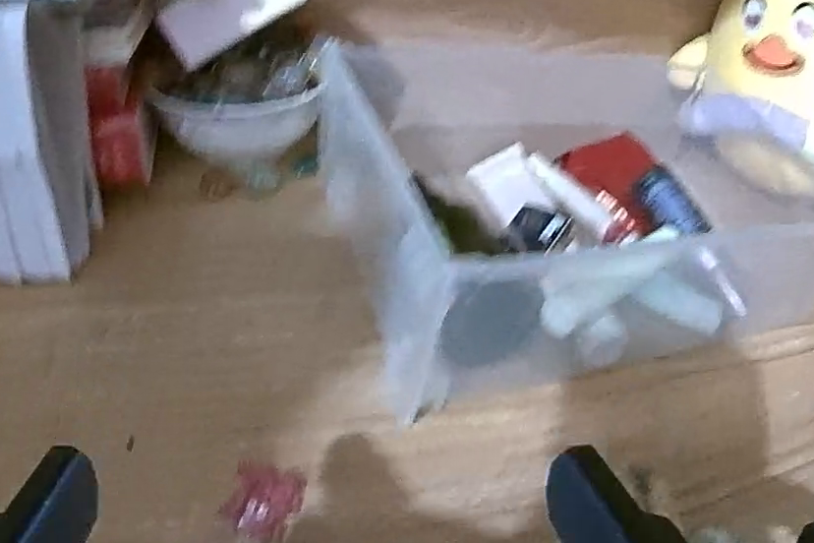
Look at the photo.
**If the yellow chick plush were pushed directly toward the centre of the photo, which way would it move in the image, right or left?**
Left.

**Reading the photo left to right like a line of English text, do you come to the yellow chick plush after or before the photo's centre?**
After.

